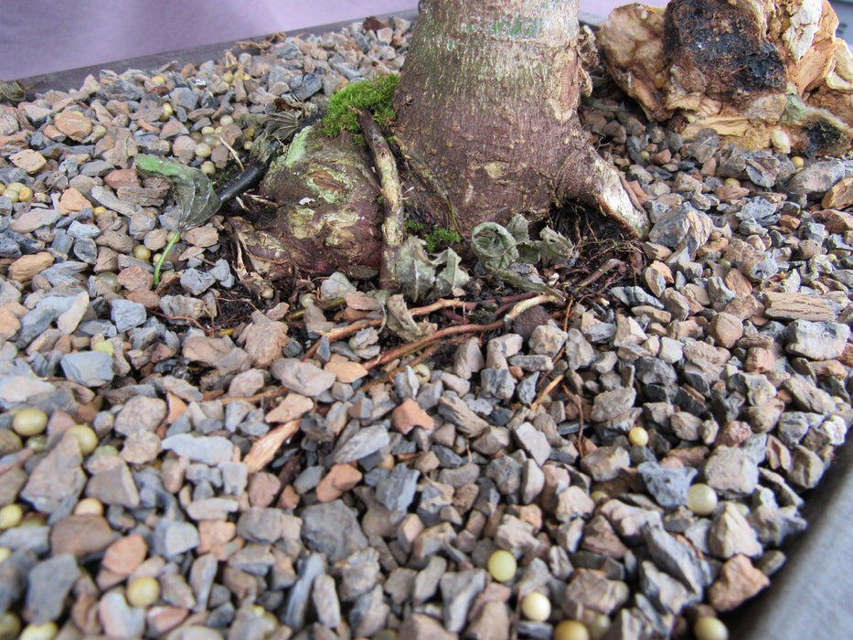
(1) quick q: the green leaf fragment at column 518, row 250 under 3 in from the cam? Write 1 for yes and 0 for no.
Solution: 0
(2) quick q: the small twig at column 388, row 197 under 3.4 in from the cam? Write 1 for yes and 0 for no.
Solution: 0
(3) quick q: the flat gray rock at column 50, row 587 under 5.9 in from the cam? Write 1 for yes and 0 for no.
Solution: 1
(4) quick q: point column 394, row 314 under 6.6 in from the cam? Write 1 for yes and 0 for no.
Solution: 1
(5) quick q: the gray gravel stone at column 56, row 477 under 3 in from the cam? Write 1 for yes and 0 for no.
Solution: 0
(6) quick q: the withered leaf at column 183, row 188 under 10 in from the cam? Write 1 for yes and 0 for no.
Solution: 1
